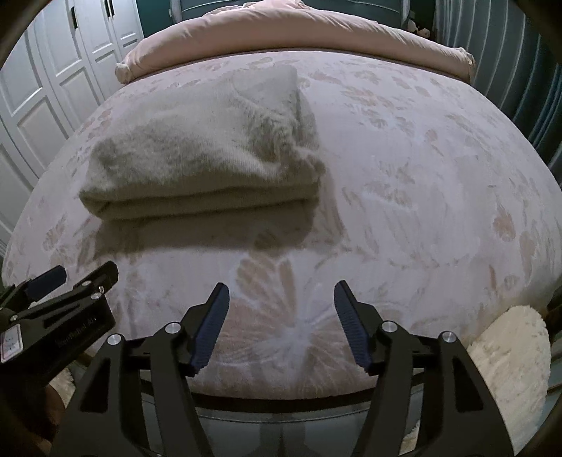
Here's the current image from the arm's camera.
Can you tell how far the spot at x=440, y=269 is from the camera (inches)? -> 6.0
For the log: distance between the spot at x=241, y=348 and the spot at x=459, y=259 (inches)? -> 8.1
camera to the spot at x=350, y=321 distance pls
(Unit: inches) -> 3.6
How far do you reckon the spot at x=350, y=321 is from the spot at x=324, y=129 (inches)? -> 9.0
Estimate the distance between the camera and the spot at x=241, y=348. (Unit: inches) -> 5.2
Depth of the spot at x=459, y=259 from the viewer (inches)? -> 6.0
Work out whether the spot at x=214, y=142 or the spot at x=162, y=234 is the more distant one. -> spot at x=162, y=234
